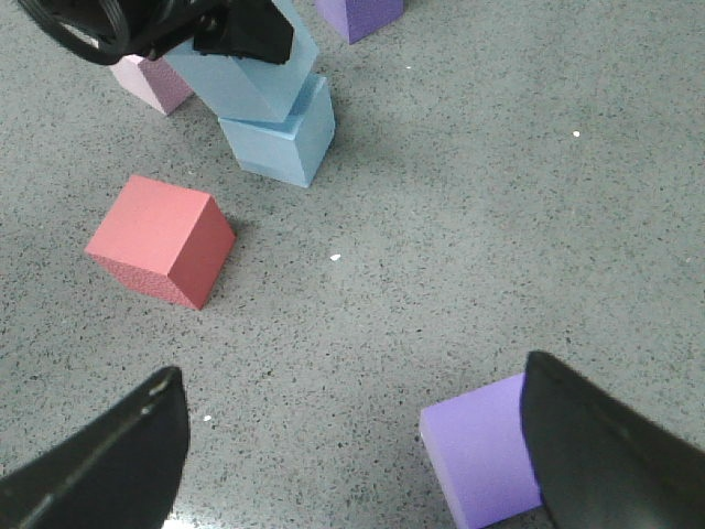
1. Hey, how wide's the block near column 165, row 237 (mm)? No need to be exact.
82 mm
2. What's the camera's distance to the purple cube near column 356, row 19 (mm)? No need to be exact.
472 mm
